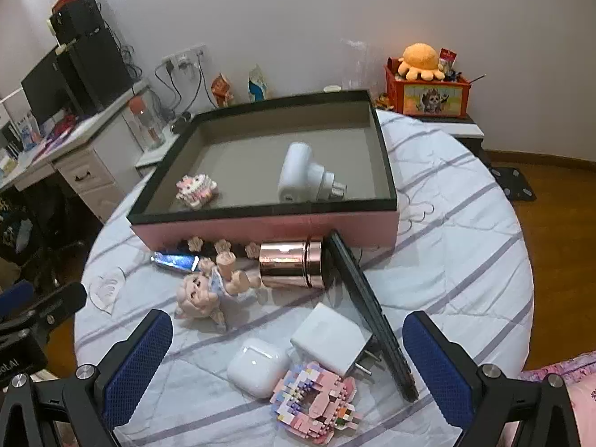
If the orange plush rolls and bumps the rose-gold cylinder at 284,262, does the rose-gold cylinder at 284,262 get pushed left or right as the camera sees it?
left
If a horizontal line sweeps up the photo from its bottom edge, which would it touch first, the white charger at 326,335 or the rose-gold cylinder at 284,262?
the white charger
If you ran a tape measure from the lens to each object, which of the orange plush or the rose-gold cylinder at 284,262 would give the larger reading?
the orange plush
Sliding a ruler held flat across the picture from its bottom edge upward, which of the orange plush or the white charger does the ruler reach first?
the white charger
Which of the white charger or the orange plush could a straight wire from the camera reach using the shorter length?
the white charger
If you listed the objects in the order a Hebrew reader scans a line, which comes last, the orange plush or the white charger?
the white charger
